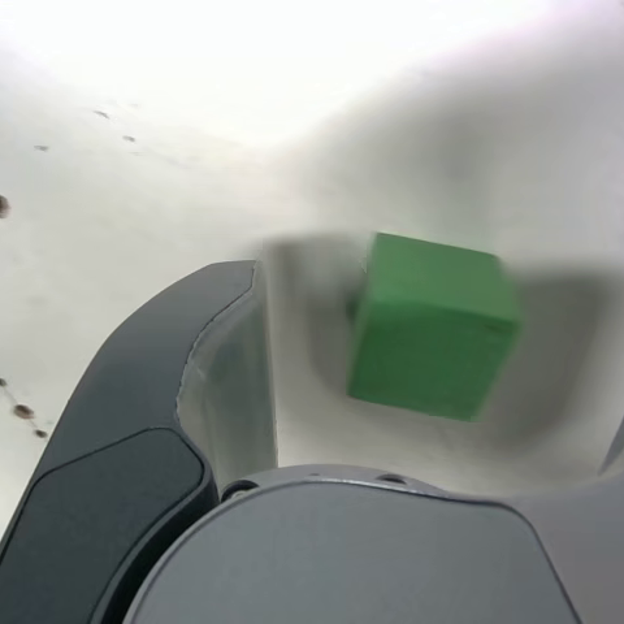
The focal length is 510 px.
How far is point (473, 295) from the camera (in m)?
0.14
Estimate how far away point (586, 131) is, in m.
0.14
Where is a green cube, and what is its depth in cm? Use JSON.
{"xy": [437, 319], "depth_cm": 13.7}
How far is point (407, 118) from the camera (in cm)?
14.8
